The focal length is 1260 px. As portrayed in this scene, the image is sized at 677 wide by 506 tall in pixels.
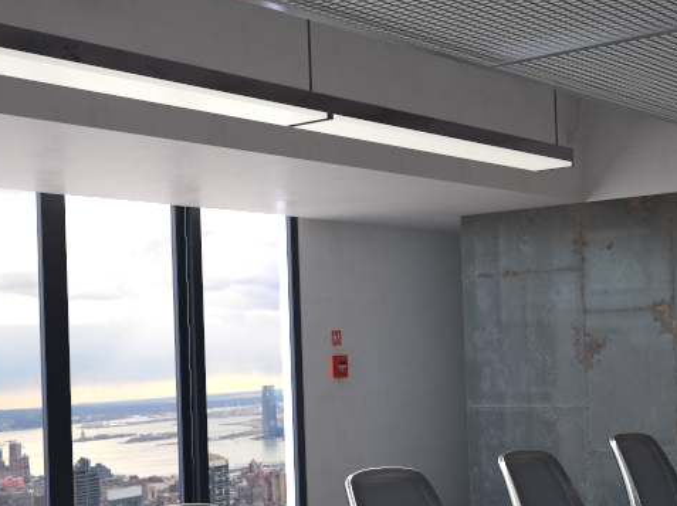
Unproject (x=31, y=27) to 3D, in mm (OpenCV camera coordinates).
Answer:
(-1231, -905, 5040)

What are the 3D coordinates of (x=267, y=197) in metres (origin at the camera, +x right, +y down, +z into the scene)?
(-0.45, -0.34, 7.89)

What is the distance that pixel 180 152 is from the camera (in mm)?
5996

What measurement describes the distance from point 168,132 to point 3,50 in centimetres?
205

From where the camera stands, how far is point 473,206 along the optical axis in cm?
886

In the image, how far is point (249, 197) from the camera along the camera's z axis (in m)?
7.86

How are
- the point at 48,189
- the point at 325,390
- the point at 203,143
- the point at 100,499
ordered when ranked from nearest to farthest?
the point at 203,143, the point at 48,189, the point at 100,499, the point at 325,390

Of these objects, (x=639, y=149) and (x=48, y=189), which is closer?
(x=48, y=189)

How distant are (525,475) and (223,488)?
4124mm

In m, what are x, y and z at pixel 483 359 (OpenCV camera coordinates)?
(1.06, 0.78, 9.31)

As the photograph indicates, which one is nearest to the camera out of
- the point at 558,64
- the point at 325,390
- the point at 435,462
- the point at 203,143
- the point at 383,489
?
the point at 558,64

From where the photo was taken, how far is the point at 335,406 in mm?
9507

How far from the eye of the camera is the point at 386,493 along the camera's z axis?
13.7 feet

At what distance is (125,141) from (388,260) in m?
4.82

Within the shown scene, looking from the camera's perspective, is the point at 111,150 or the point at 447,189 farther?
the point at 447,189

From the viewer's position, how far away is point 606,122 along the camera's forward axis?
8.82m

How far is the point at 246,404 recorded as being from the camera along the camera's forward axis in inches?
344

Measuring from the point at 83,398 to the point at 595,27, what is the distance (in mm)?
5267

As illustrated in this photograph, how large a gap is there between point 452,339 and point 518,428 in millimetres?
1884

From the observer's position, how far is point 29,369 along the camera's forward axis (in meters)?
7.31

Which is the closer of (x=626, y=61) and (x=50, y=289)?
(x=626, y=61)

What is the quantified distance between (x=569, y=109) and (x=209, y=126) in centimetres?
368

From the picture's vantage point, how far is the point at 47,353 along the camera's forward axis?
7.42m
